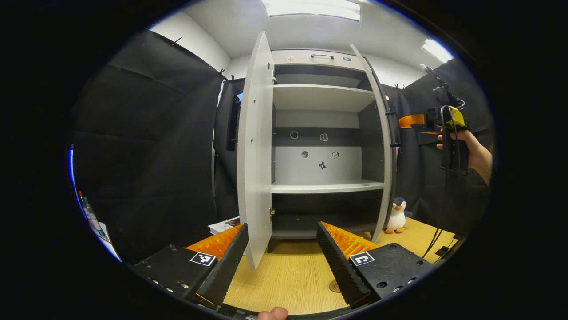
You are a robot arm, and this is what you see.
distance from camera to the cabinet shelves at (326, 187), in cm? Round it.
47 centimeters
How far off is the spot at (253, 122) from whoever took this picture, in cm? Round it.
26 centimeters
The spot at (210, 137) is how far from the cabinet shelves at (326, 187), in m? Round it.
0.86 meters
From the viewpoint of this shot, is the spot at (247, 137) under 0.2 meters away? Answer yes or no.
no
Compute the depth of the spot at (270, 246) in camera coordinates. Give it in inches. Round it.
19 inches
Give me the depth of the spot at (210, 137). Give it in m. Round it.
0.90 meters
